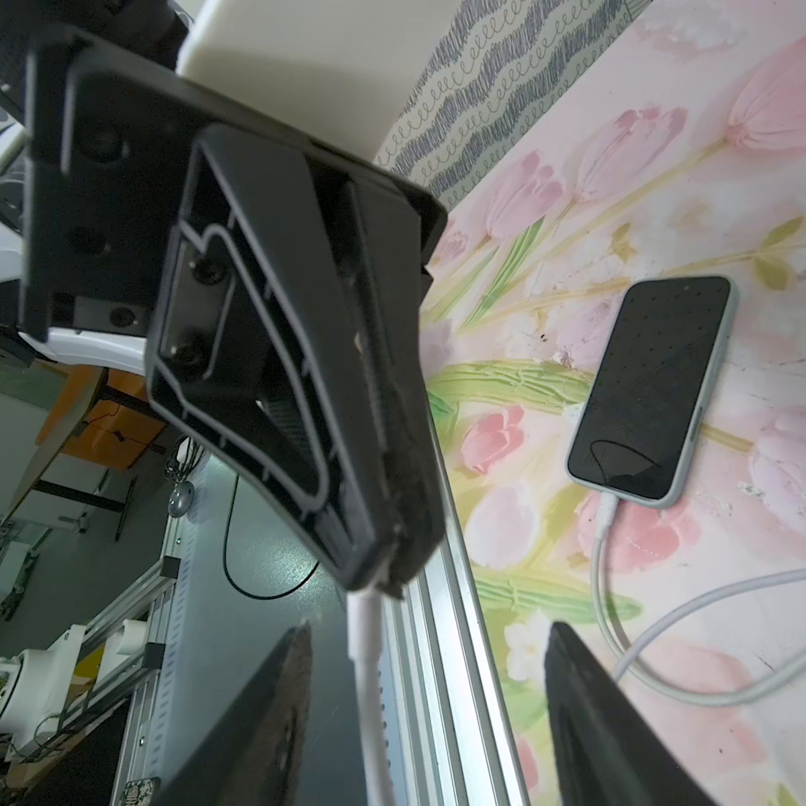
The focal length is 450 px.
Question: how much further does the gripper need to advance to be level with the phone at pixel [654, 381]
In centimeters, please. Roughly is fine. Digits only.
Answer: 21

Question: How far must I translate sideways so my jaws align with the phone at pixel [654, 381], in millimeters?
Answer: 151 right

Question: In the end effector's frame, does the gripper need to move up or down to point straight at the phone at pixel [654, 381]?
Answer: down

